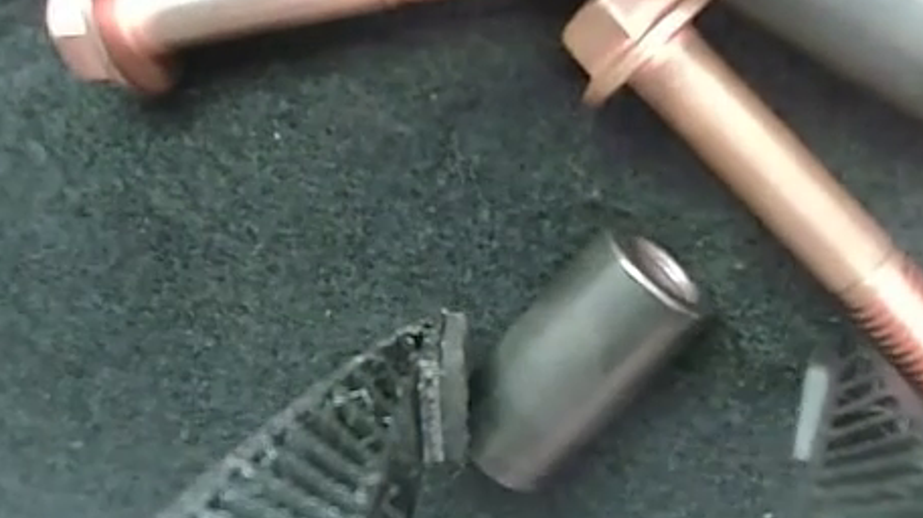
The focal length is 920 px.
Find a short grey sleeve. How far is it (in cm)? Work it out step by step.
Location: (588, 359)
Edges: (472, 459), (672, 259)
Size in pixels = sqrt((672 - 472)^2 + (459 - 259)^2) = 283 px
Real size: about 4.0 cm
Depth = focal length * real size / size in pixels = 920 * 4.0 / 283 = 13.0 cm
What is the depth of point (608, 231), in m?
0.121
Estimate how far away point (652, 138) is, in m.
0.129
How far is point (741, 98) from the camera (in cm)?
11.2
